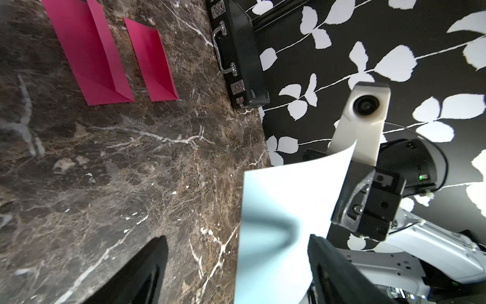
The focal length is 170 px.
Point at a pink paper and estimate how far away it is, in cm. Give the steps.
Pixel: (78, 20)
Opposite edges: (67, 59), (113, 39)
Apparent span = √((113 - 67)² + (59 - 39)²) = 50 px
Real span ≈ 6.0 cm
Depth = focal length · real span / apparent span = 170 · 6.0 / 50 = 20.4 cm
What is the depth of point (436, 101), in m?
0.522
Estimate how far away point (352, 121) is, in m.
0.165
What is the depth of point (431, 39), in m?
0.506
